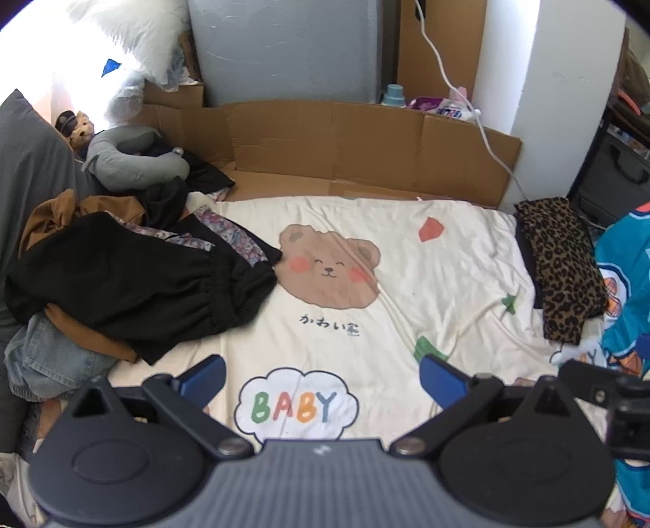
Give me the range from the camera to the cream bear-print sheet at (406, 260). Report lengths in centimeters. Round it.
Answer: Roughly 56 cm from the viewpoint.
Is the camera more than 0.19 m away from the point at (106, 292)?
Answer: Yes.
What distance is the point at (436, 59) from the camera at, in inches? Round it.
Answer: Depth: 24 in.
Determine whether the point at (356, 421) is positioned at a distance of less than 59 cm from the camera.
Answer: Yes.
